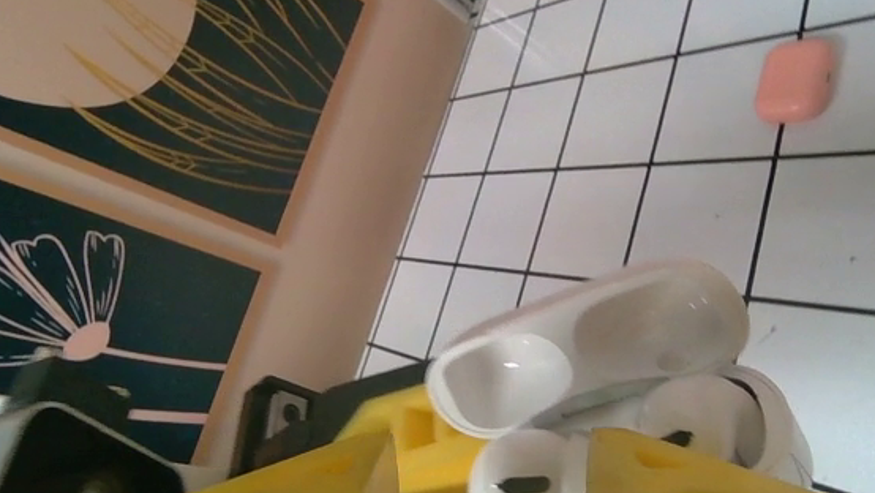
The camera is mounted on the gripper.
Which is it in the photo: is the lid to the left or to the right of the salmon-pink rounded case @ column 795, row 79?
Answer:
left
If the robot picked up the lid, which way would it have to carry it in the image to reach the salmon-pink rounded case @ column 795, row 79, down or up?
Answer:
up
do the fingertips undershoot the salmon-pink rounded case @ column 795, row 79 when the gripper goes 680mm forward? (Y/N)
Answer:
N
After a forward step of 8.5mm, would the gripper's fingertips sit beyond the lid? (Y/N)
Answer:
N
